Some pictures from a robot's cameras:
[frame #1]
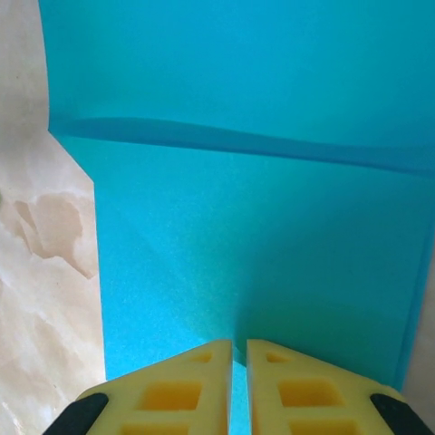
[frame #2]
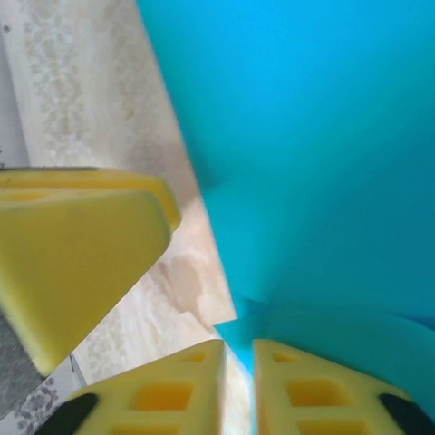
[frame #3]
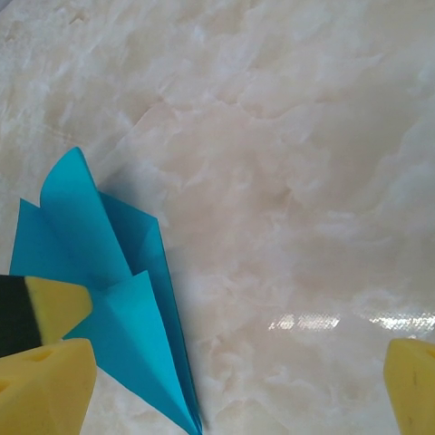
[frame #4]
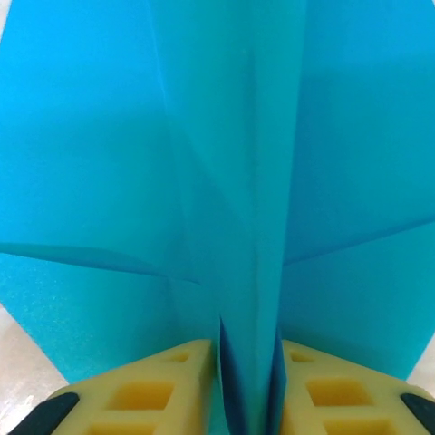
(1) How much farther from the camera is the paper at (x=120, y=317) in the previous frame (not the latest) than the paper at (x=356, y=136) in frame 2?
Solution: 0.142 m
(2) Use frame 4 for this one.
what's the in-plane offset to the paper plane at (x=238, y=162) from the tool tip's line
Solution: 0.001 m to the left / 0.046 m up
